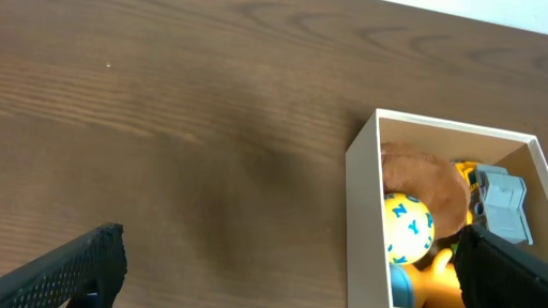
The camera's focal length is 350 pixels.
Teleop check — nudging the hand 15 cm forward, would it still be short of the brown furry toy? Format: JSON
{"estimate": true}
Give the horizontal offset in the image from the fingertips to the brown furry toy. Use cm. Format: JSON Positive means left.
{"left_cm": -13.7}
